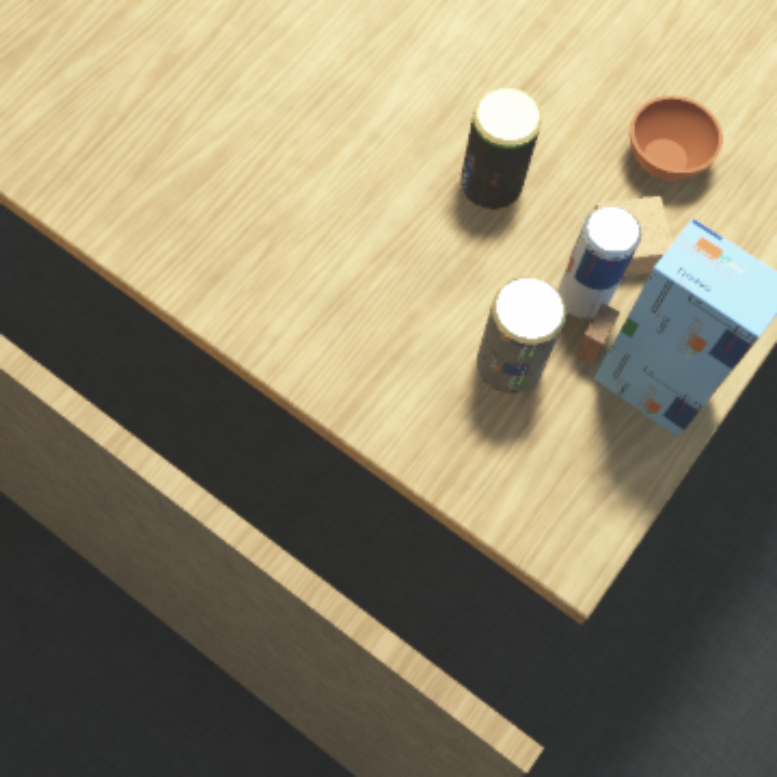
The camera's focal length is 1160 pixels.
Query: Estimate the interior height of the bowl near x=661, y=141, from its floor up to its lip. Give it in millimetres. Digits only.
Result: 42
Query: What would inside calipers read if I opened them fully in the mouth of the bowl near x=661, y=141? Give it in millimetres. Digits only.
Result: 87
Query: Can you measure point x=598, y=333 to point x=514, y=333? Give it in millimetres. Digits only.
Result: 121
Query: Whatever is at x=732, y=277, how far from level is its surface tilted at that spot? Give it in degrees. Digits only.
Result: 0
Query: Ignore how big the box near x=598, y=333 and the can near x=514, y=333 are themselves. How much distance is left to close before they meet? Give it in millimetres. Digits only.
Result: 32
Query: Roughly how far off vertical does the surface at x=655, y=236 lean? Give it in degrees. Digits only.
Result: 90
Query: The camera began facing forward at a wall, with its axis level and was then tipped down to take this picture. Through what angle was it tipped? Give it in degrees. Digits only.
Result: 67
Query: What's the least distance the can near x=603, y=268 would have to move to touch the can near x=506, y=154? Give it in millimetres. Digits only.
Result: 98
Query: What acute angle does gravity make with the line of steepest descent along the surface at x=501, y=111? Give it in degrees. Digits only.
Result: 90
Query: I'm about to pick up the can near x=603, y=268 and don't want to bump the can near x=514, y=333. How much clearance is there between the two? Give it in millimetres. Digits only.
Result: 48
